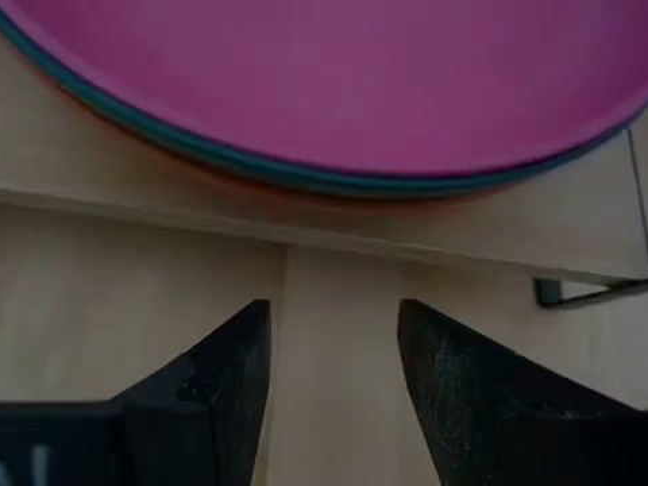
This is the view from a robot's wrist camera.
Question: How far away does the surface at (60, 348) sit from the point where this was shot?
Answer: 14.3 cm

Question: Let me know how far beyond the surface at (189, 401) the surface at (463, 346) sits along the viewing direction.
Answer: 2.0 cm

Question: i need the depth for the surface at (80, 253)
Answer: 15.4 cm

Question: is the camera less than 30 cm away from the surface at (49, 213)
Answer: Yes

Question: distance from camera to the surface at (61, 327)?
Answer: 14.5 cm

Question: Distance of the surface at (24, 149) from camera < 6 cm?
Answer: No

